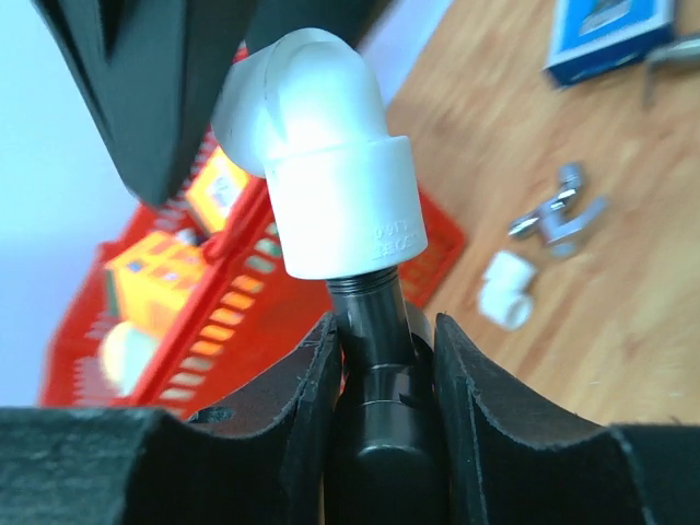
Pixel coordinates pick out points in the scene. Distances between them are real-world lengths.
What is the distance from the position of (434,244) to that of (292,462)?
0.399 m

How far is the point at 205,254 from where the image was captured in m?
0.340

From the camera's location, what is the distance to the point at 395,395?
0.355ft

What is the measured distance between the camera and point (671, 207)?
34.3cm

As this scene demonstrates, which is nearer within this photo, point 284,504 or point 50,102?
point 284,504

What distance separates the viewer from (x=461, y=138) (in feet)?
1.860

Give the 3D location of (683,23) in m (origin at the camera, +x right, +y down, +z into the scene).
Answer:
(0.296, -0.214, 0.394)

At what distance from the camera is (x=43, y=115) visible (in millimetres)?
582

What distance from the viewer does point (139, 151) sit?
0.381ft

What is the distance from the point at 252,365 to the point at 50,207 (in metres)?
0.382

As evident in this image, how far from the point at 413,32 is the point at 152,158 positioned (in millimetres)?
710

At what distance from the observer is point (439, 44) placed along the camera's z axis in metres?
0.693

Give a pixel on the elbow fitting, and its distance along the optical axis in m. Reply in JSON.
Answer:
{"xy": [321, 143], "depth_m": 0.106}

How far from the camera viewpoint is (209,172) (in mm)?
472

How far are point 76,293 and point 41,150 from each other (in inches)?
7.44

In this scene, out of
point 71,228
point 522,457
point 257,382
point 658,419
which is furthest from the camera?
point 71,228

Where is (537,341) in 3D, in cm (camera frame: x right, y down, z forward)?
(15.8, 6.7, 38.6)

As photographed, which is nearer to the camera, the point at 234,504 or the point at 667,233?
the point at 234,504
